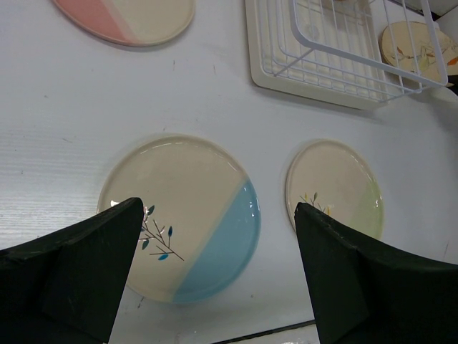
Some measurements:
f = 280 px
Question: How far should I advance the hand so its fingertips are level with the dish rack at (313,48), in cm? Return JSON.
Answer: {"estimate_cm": 24.7}

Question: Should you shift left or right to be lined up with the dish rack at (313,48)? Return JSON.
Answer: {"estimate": "right"}

